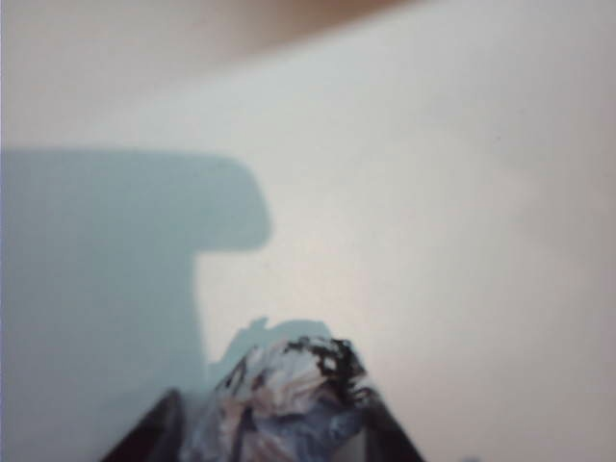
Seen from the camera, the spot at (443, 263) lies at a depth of 5.0 inches.
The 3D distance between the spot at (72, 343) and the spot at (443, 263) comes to 3.9 inches.
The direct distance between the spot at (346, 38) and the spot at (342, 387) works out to 3.8 inches.
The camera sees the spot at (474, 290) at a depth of 5.0 inches.
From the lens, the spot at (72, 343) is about 4.2 inches away.
